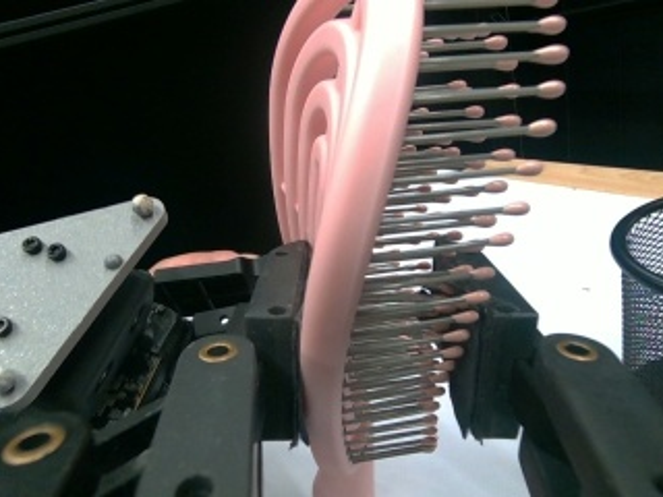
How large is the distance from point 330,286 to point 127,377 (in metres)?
0.113

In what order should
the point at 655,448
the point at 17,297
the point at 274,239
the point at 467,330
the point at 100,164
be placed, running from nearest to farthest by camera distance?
the point at 655,448
the point at 467,330
the point at 17,297
the point at 100,164
the point at 274,239

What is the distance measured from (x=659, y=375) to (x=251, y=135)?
109.6cm

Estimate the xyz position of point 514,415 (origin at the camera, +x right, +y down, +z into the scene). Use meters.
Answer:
(0.032, 0.029, 0.078)

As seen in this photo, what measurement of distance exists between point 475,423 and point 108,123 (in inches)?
43.36

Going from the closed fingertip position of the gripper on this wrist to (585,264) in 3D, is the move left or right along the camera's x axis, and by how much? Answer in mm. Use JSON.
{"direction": "right", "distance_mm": 179}

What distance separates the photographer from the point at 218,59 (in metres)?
1.068

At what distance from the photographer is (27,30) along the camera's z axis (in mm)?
881

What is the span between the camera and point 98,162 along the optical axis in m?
1.013

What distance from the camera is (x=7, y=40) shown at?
872 mm

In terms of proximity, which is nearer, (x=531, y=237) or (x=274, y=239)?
(x=531, y=237)

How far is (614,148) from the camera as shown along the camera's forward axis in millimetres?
1389

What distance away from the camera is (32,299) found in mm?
120

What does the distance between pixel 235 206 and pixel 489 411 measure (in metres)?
1.152

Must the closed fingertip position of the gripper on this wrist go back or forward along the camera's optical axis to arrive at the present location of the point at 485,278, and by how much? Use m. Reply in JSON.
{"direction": "back", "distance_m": 0.028}

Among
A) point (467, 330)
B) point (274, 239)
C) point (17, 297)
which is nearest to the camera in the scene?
point (467, 330)

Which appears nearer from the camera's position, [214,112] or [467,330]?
[467,330]

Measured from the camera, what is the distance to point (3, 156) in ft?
3.063

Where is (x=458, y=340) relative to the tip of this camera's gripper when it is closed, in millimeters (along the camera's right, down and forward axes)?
(14, 11, -29)

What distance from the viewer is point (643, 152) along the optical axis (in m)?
1.351

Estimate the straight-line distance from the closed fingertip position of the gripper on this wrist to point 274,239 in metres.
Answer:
1.165

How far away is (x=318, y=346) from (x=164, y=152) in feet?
3.615

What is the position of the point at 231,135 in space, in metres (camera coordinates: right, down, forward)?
(-0.252, -0.284, 1.133)

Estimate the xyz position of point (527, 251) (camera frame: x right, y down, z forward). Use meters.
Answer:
(0.160, 0.003, 0.366)

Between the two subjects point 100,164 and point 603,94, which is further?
point 603,94

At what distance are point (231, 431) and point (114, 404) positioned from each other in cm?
11.0

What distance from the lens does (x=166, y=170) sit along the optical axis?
3.558ft
